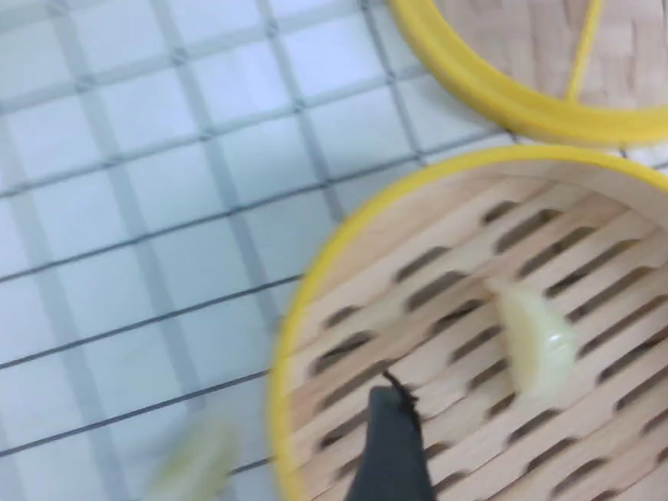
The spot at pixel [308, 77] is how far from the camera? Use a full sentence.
The camera sees the spot at pixel [308, 77] at a depth of 12.9 inches.
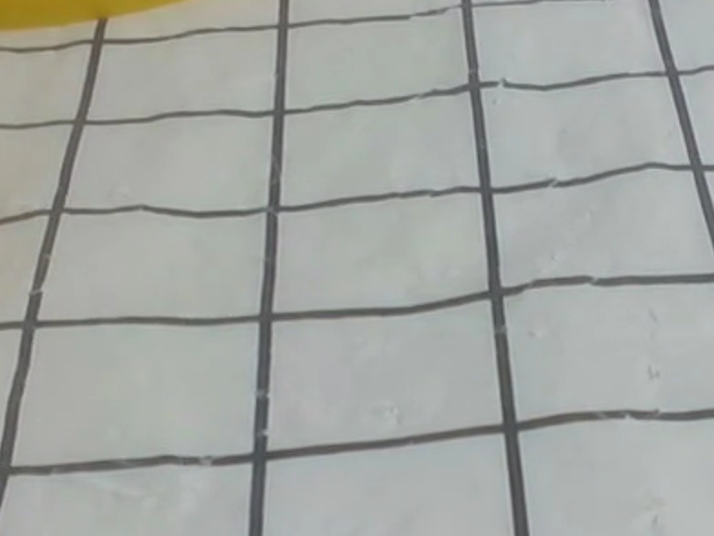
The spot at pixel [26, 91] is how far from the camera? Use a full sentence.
The camera sees the spot at pixel [26, 91] at a depth of 17.0 inches.
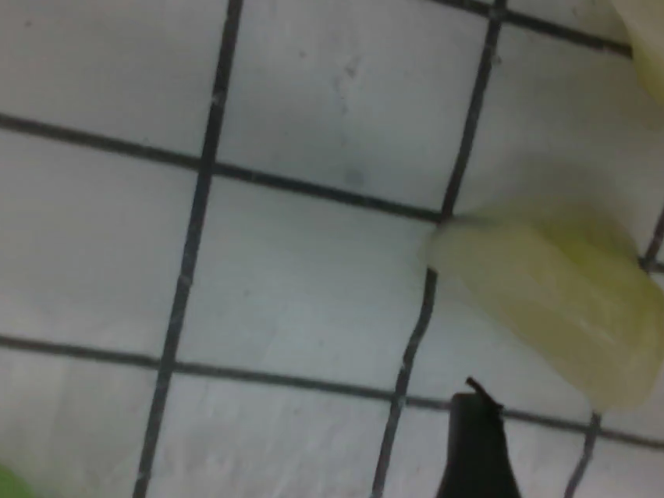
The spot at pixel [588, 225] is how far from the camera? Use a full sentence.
The camera sees the spot at pixel [588, 225] at a depth of 6.0 inches.
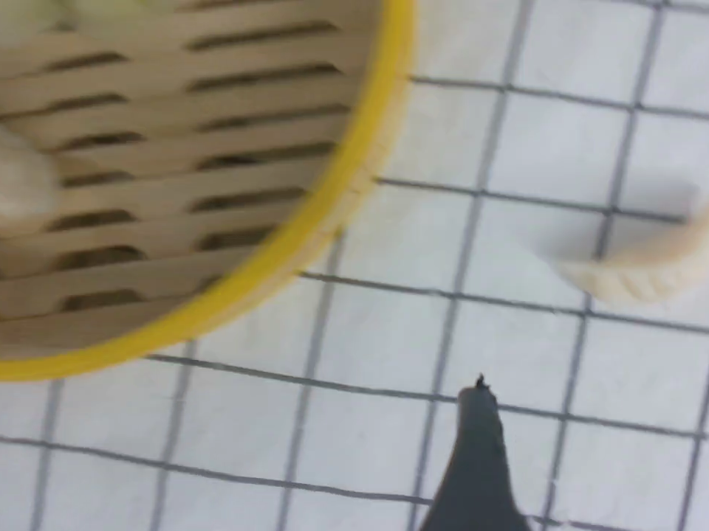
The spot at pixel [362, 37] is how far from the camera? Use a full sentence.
The camera sees the spot at pixel [362, 37] at a depth of 9.3 inches.
